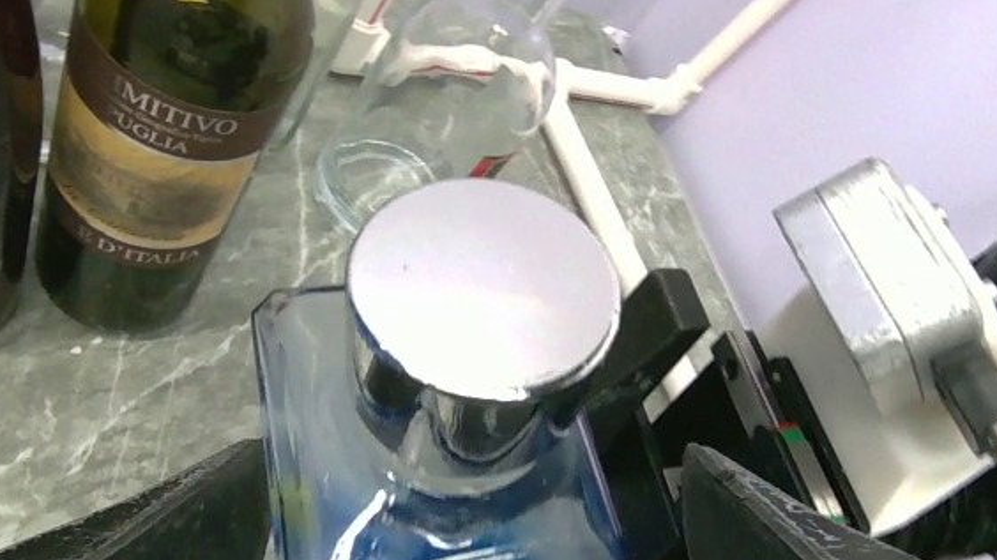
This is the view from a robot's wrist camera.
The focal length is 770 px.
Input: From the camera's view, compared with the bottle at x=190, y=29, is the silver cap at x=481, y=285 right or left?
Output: Right
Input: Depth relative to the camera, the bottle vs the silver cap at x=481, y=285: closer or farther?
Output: Farther
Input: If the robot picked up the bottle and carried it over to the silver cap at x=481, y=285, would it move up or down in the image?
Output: Down
